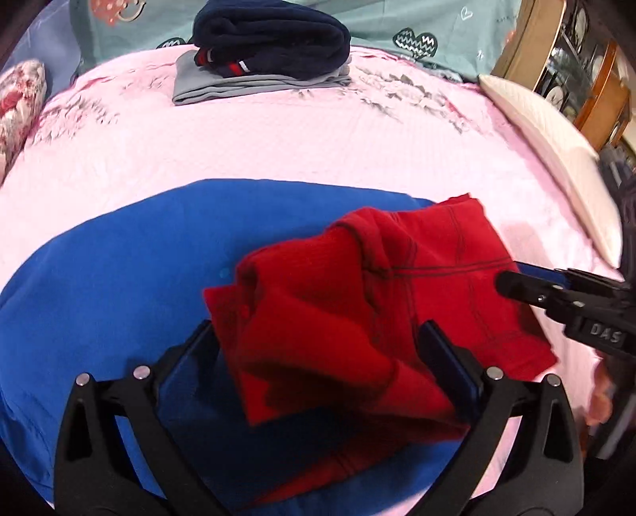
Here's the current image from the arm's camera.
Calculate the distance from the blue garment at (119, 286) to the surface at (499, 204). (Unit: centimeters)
Somewhere around 35.5 cm.
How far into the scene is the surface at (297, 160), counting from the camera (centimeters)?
Depth: 19.5 cm.
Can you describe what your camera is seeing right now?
Black grippers are reaching over crumpled red and blue fabric on a pink bedspread, with a small stack of folded clothes and some pillows further back.
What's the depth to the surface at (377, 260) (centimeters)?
Approximately 11.0 cm.
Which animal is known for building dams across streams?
Beavers are known for building dams.
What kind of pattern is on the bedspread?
It is pink with a floral print.
